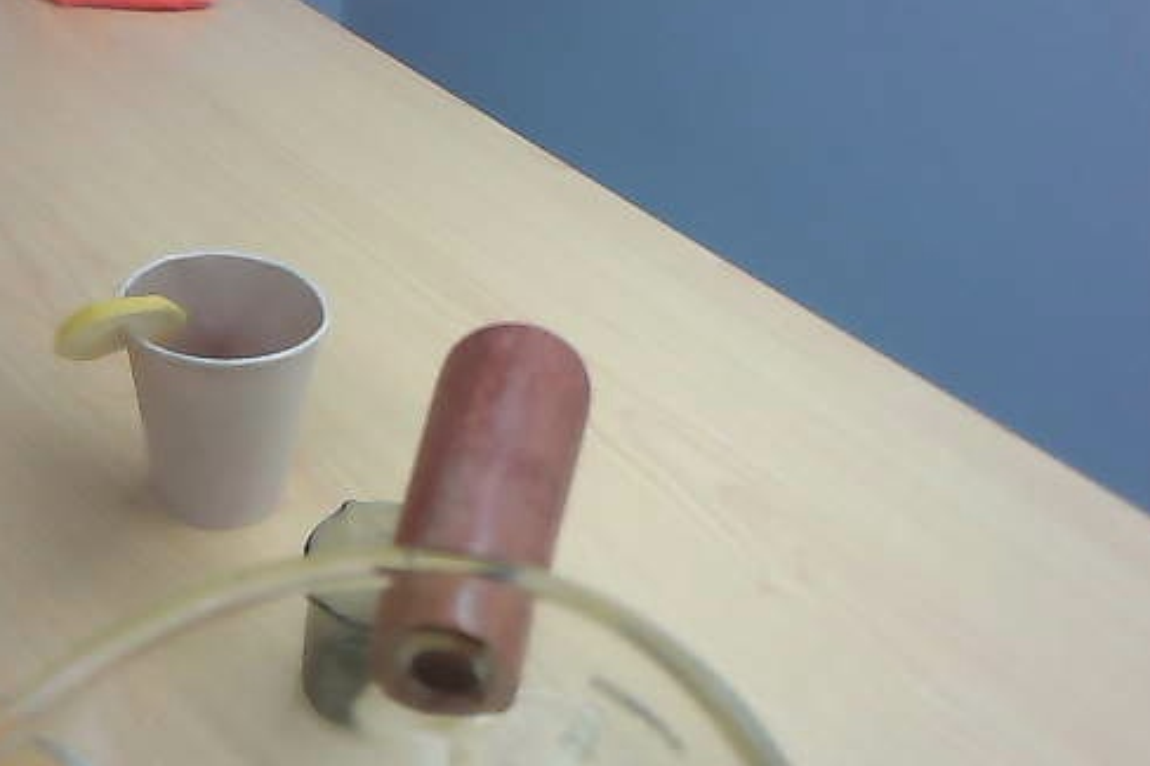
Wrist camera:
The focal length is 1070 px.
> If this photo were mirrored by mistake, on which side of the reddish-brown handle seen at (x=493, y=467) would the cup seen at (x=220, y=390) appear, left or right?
Right
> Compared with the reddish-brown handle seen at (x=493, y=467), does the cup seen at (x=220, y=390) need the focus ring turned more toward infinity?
Yes
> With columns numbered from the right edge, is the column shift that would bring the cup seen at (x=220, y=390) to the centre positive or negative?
Negative
